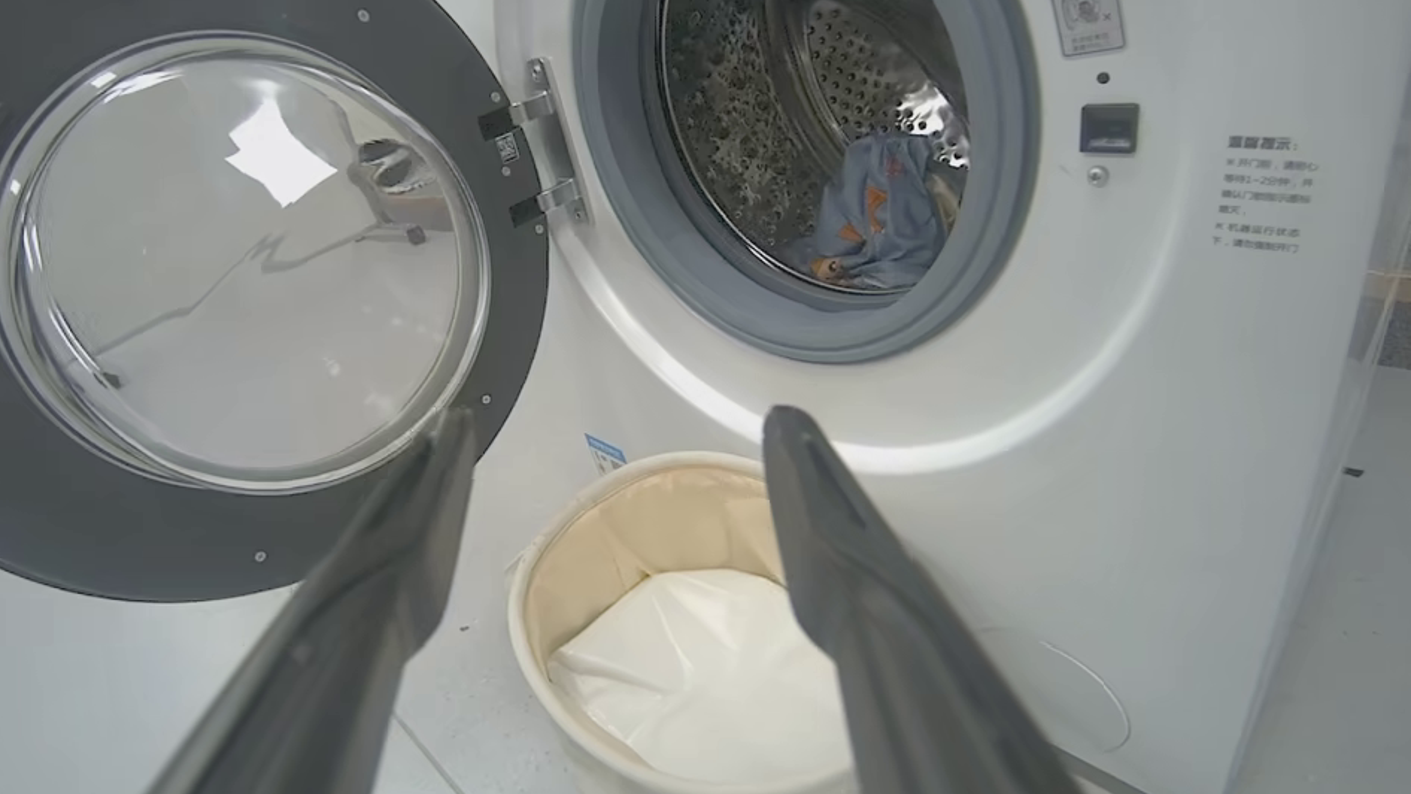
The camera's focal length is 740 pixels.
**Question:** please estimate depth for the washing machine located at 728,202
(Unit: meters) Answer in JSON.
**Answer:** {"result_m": 0.619}

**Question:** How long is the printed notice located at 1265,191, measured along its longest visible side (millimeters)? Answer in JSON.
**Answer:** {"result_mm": 45}

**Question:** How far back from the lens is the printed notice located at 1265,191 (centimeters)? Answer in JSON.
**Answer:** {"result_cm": 26.8}

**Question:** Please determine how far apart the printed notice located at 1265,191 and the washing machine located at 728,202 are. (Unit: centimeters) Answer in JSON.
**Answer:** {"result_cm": 38.5}

